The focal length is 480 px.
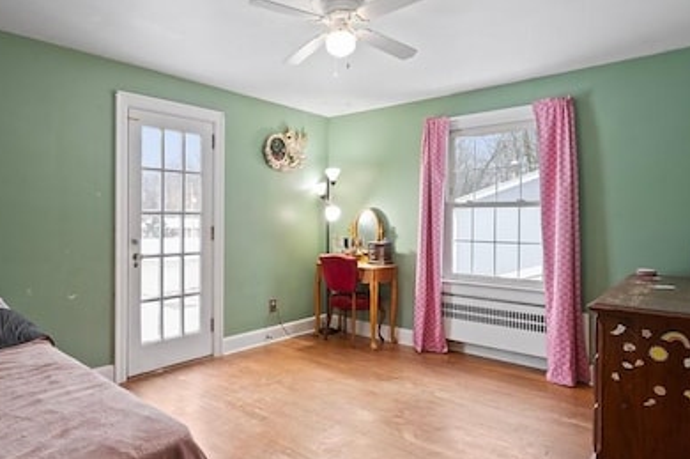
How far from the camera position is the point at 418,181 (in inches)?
190

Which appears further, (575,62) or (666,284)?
(575,62)

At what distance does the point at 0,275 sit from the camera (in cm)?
285

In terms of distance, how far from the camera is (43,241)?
307cm

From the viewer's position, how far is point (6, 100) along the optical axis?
286 centimetres

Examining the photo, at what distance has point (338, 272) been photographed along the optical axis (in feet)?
15.5

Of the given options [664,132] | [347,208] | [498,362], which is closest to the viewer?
[664,132]

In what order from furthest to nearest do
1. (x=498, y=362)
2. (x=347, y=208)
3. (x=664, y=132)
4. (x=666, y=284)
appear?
(x=347, y=208) > (x=498, y=362) > (x=664, y=132) > (x=666, y=284)

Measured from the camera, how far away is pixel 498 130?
4438mm

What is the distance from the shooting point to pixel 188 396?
3.30 metres

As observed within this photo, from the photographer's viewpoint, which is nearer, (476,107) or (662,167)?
(662,167)

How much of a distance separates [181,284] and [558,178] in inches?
124

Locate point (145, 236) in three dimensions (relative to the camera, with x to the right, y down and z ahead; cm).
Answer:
(-160, 5, 369)

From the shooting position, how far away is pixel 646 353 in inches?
88.9

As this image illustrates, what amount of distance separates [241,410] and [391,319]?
2.18m

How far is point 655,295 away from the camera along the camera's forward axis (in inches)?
105

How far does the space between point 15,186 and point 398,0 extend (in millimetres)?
2609

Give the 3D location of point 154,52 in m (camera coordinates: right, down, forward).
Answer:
(-1.37, -1.27, 3.28)

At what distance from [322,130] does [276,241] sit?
1.44m

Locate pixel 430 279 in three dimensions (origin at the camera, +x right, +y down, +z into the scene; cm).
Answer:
(76, 45, 465)

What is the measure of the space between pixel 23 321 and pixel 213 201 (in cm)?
189

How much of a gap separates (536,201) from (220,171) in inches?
107
